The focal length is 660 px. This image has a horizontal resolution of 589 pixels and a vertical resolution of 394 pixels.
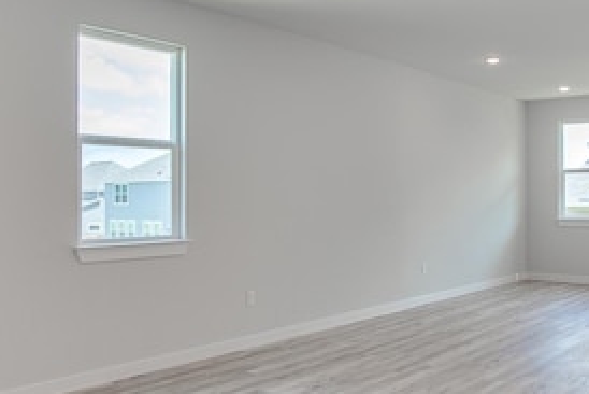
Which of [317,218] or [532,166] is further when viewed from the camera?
[532,166]

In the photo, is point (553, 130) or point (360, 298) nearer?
point (360, 298)

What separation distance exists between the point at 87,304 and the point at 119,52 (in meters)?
1.72

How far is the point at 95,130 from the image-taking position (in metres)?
4.44

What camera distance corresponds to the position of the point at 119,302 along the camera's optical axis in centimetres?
449

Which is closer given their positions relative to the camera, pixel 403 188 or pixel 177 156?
pixel 177 156

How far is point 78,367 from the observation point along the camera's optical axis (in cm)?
427

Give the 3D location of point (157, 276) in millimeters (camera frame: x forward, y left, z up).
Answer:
(4725, 960, -564)

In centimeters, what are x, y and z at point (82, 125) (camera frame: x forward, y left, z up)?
(438, 137, 46)

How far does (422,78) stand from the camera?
7.48 m

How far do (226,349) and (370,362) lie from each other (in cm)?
114

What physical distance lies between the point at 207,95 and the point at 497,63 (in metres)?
3.43

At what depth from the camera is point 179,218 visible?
194 inches

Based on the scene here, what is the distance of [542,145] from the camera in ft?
31.3

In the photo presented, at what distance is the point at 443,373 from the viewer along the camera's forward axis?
4.53 meters

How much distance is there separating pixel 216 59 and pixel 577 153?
6.29m

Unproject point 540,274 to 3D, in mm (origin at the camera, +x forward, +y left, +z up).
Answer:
(9542, -3648, -1142)

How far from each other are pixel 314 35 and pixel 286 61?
14.8 inches

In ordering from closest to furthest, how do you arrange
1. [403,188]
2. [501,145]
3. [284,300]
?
[284,300], [403,188], [501,145]

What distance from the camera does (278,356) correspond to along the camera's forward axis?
16.7ft

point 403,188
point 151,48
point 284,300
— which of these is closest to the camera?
point 151,48

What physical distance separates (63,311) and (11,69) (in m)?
1.50

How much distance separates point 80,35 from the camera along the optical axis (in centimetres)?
438
